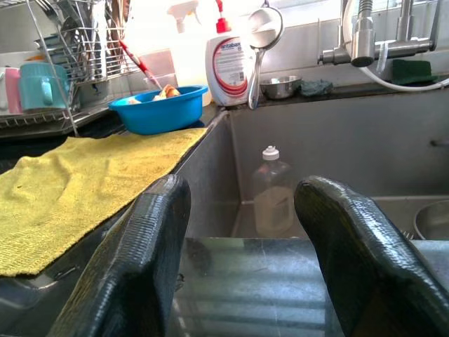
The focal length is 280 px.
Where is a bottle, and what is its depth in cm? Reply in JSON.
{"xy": [228, 59], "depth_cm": 52.1}
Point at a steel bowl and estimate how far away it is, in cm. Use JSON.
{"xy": [278, 88], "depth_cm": 52.8}
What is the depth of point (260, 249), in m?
0.166
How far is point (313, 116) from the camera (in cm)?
52.7
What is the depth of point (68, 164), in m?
0.364
